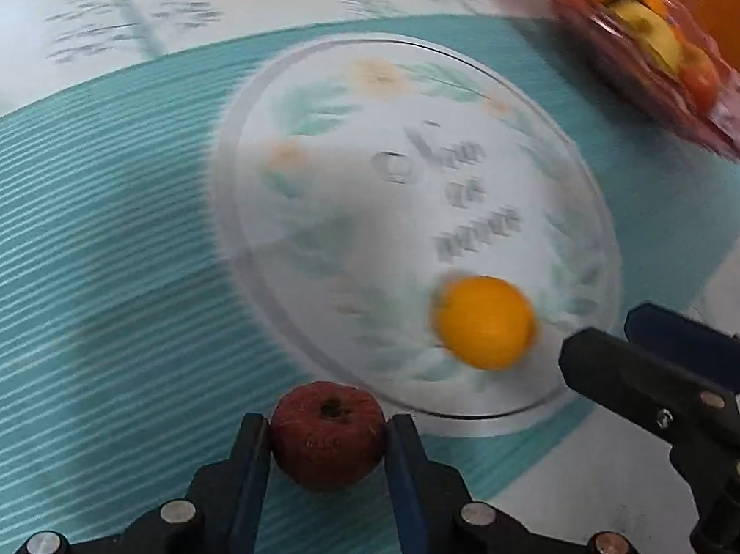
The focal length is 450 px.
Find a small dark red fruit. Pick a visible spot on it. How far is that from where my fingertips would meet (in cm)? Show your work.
Where the fingertips would meet: pixel (319, 432), depth ≈ 13.1 cm
Small dark red fruit: pixel (327, 449), depth ≈ 11.3 cm
Ahead = object depth − fingertip depth = 11.3 − 13.1 = -1.8 cm
Right of the fingertips ≈ 0.2 cm
Down from the fingertips ≈ 0.0 cm
Total distance = √(ahead² + right² + down²) = √((-1.8)² + 0.2² + 0.0²) = 1.8 cm
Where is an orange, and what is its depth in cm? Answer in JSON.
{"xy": [485, 322], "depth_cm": 14.3}
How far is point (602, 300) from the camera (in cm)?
19.0
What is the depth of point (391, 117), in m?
0.192
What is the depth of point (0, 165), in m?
0.145
